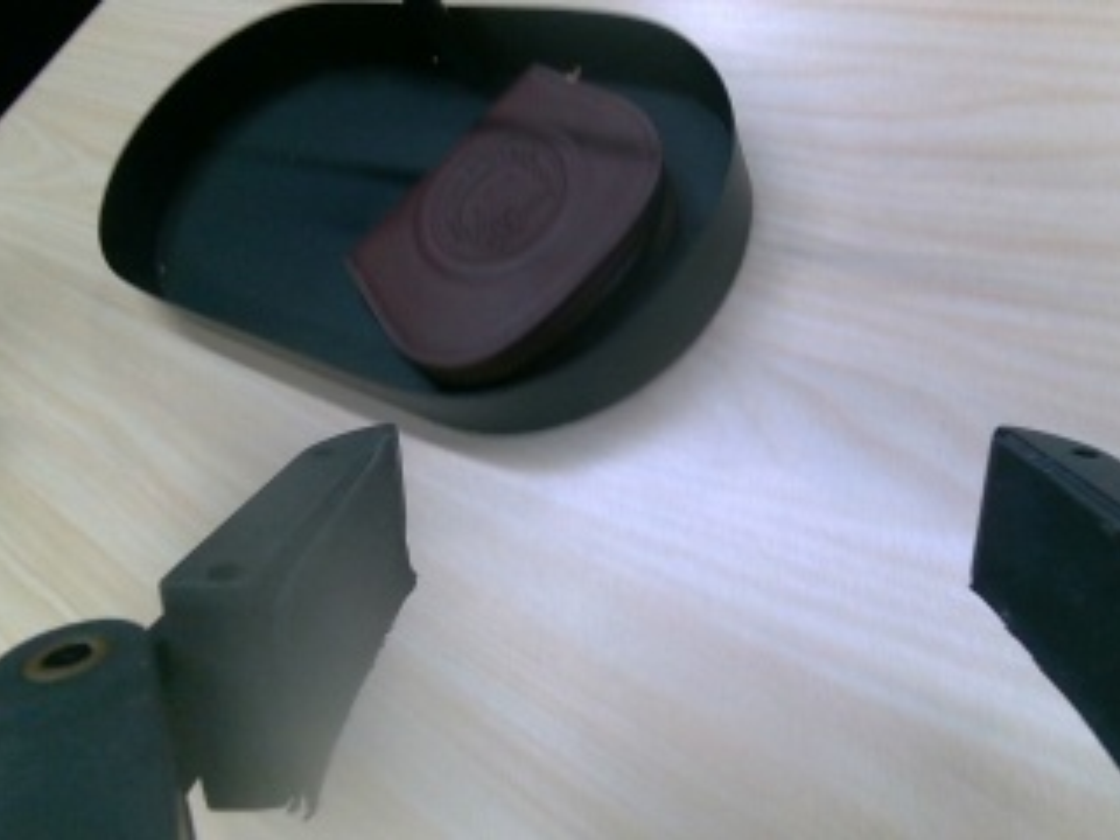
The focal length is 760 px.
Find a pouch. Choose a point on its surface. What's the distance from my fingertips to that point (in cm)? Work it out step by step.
Where the fingertips would meet: at (682, 463), depth ≈ 11.2 cm
Pouch: at (519, 218), depth ≈ 23.7 cm
Forward = object depth − fingertip depth = 23.7 − 11.2 = 12.5 cm
Right of the fingertips ≈ -4.1 cm
Down from the fingertips ≈ -6.9 cm
Total distance = √(forward² + right² + down²) = √(12.5² + (-4.1)² + (-6.9)²) = 14.9 cm
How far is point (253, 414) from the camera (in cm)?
28.3
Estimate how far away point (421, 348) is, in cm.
23.2
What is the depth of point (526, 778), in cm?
19.5
